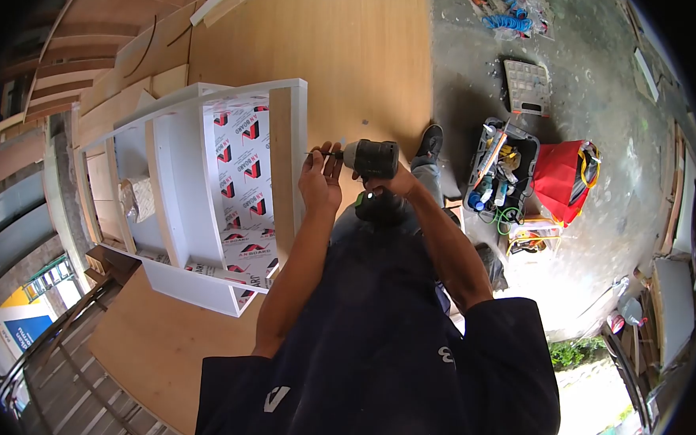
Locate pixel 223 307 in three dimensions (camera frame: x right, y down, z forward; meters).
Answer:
(-0.430, 0.308, 0.727)

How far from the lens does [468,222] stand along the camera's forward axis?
125.4 centimetres

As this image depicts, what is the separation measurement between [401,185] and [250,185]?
1.09 metres

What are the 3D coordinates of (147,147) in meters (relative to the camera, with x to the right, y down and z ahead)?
(-0.598, -0.224, 0.533)

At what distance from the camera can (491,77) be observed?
3.172 feet

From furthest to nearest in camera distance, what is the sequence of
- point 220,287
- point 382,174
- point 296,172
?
point 220,287 → point 296,172 → point 382,174

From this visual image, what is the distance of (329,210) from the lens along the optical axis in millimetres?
432

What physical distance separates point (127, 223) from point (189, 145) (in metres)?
0.47

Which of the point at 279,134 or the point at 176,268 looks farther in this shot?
the point at 176,268

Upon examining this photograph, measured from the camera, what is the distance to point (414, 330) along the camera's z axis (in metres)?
0.28

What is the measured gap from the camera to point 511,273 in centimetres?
124.6

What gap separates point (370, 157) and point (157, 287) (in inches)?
39.99

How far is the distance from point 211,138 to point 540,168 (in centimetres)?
181.7

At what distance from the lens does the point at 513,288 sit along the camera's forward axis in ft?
3.93

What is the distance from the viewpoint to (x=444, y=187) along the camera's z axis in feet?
4.00

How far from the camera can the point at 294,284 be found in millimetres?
375

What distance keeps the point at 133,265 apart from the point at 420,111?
2.50 meters

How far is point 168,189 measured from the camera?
593mm

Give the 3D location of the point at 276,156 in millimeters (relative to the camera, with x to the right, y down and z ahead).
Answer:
(-150, -131, 495)

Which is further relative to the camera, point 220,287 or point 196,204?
point 220,287

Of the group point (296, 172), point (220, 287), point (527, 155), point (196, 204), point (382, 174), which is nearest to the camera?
point (382, 174)

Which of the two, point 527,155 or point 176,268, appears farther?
point 527,155

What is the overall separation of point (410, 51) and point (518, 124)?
670mm
